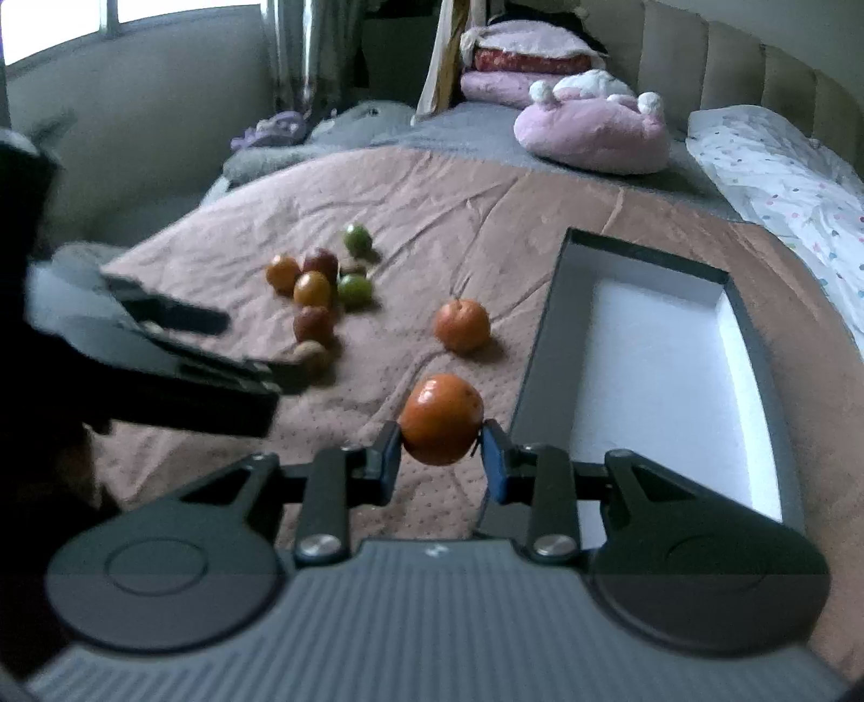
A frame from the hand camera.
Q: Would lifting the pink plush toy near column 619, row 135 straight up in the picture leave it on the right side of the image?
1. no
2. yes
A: 2.
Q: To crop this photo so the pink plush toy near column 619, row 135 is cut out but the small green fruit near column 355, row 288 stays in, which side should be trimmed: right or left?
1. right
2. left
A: 1.
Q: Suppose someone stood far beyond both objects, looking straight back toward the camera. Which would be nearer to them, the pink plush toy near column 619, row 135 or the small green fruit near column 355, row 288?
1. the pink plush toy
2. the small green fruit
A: 1.
